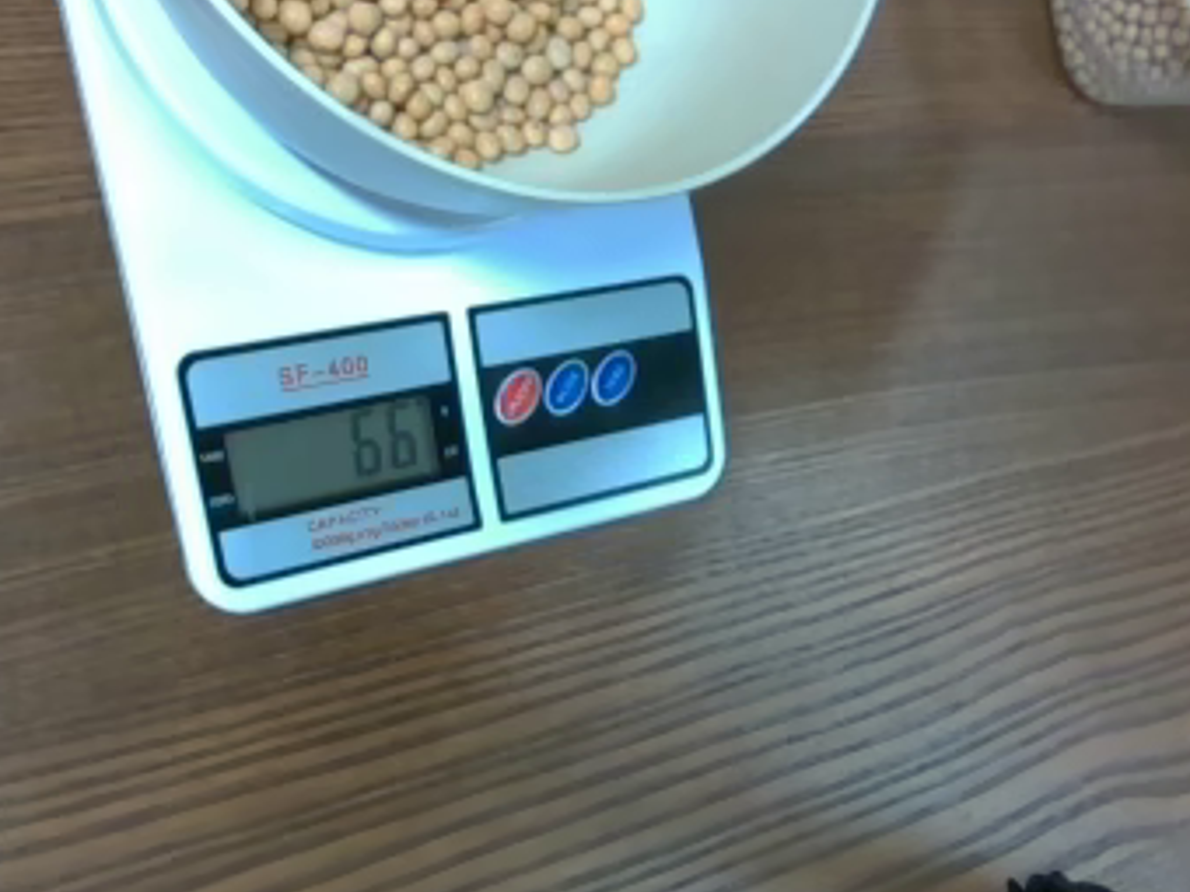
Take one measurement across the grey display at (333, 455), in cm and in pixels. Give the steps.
True size ≈ 5.2 cm
Edge pixels: (232, 478), (437, 433)
Apparent size = sqrt((437 - 232)^2 + (478 - 433)^2) = 210 px
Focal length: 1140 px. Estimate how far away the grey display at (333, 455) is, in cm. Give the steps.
Distance from the camera = focal length * true size / apparent size = 1140 * 5.2 / 210 = 28.2 cm
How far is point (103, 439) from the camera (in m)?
0.269
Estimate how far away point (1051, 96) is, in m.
0.399
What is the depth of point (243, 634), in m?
0.282
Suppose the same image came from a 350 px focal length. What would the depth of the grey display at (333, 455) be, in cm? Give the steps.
Distance from the camera = focal length * true size / apparent size = 350 * 5.2 / 210 = 8.7 cm
